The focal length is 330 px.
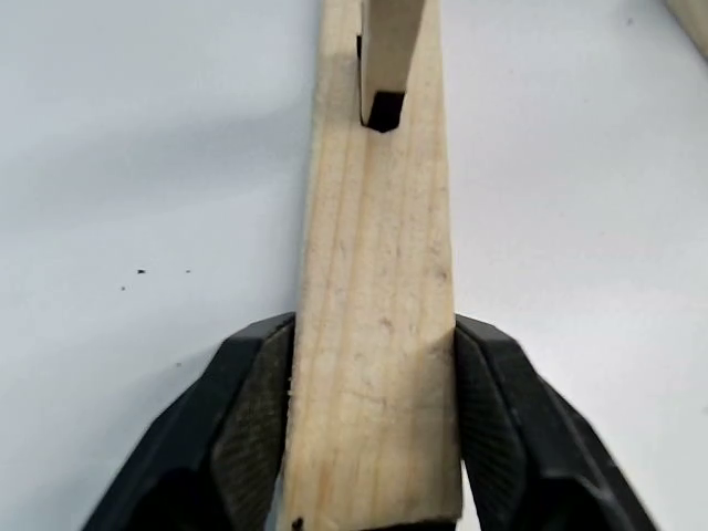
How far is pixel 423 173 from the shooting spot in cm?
10.3

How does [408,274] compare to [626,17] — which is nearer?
[408,274]

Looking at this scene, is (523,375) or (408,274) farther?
(408,274)

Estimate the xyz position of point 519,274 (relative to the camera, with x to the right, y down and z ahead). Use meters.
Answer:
(0.055, -0.006, 0.119)

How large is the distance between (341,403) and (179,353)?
5.6 cm

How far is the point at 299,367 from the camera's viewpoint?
0.271 feet

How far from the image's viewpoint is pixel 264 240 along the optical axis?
0.376ft

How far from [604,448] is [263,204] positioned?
0.113 meters

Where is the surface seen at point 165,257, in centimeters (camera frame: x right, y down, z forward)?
(-6.5, -1.1, 10.9)

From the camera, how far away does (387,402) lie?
0.080 meters

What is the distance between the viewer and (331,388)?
0.081m

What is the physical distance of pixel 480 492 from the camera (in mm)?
68

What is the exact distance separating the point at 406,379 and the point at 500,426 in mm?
27

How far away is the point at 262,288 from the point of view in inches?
4.36

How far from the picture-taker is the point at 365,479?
0.074 m

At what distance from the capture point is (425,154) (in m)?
0.105

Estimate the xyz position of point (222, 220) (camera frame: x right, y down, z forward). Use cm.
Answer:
(-4.8, -2.4, 11.5)

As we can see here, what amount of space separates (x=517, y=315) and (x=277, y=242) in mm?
86

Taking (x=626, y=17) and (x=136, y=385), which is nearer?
(x=136, y=385)

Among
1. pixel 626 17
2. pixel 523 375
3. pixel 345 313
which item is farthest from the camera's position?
pixel 626 17

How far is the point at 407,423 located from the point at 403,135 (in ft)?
0.280

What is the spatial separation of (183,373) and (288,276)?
0.141 feet

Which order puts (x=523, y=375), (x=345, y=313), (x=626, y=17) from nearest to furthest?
1. (x=523, y=375)
2. (x=345, y=313)
3. (x=626, y=17)
